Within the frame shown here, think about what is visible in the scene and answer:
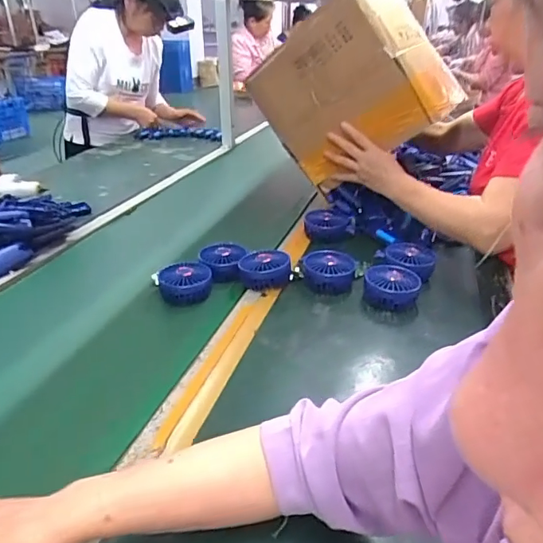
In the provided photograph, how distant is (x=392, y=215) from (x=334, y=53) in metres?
0.33

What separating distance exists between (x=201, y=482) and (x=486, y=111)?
1056 mm

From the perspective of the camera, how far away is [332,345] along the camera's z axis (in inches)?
27.52

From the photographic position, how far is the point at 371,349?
0.70 meters

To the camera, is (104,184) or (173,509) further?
(104,184)

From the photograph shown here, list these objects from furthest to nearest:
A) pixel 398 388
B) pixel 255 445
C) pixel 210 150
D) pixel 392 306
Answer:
pixel 210 150 → pixel 392 306 → pixel 255 445 → pixel 398 388

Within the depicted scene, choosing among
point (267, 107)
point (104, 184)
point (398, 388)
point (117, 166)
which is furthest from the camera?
point (117, 166)

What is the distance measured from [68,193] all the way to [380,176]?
75.9 cm

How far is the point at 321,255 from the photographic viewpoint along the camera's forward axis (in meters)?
0.84

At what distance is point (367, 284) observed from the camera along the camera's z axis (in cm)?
77.3

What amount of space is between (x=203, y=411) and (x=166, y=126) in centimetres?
137.4

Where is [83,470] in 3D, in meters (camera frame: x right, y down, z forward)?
(-0.244, 0.257, 0.635)

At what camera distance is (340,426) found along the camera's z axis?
379mm

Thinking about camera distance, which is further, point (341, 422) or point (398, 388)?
point (341, 422)

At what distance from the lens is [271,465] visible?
1.377ft

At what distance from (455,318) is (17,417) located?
628mm

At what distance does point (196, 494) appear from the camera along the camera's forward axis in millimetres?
404

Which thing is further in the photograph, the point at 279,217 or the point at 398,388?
the point at 279,217

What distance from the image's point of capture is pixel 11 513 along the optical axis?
37.6 cm

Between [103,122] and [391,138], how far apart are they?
1157 mm

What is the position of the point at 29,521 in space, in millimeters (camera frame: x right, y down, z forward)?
(-180, 186, 366)

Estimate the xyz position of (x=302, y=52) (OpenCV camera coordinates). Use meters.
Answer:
(0.055, -0.382, 0.857)

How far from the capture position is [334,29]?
840mm
